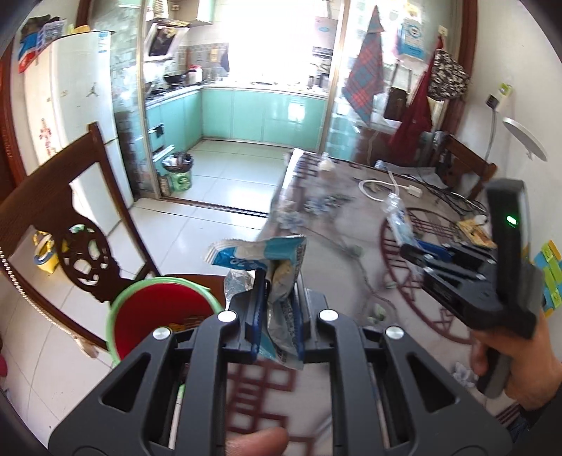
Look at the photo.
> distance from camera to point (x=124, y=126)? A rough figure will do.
Approximately 1.24 metres.
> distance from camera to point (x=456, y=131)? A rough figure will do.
Approximately 0.85 metres.
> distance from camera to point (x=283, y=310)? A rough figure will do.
Approximately 0.10 metres.
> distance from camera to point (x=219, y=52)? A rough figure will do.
Approximately 2.28 metres.
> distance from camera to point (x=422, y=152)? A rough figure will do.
Approximately 1.10 metres.
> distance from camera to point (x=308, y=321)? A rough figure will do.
Approximately 0.07 metres.
